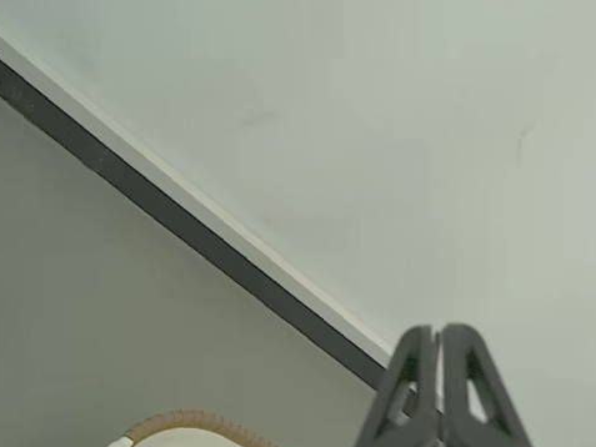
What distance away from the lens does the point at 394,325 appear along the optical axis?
74.7cm

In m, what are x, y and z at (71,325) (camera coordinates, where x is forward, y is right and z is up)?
(0.623, -0.210, -0.099)

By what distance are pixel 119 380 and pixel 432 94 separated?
40.8cm

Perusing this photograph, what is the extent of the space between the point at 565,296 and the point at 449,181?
193mm

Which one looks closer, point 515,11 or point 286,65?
point 515,11

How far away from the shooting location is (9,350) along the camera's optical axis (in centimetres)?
57.4

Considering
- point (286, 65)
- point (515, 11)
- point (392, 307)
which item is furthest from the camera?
point (392, 307)

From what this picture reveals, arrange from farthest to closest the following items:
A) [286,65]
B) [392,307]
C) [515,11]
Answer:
[392,307] > [286,65] > [515,11]

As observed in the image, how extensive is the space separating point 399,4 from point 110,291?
1.324ft

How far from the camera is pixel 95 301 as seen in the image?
2.145 ft

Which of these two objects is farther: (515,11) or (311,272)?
(311,272)

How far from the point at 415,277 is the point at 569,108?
10.14 inches

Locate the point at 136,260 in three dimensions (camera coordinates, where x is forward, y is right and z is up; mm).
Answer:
(719, -172, -43)

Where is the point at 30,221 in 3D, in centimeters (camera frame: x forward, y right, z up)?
(67.3, -26.0, -0.1)

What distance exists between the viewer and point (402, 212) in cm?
67.1

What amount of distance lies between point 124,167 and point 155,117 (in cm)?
7.5

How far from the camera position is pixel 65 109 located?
0.729m

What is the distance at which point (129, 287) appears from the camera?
27.12 inches

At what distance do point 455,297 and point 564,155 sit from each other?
0.697 feet

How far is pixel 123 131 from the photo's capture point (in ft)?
2.400

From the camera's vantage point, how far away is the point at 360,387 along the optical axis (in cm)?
79.1

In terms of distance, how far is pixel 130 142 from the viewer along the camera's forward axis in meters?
0.732
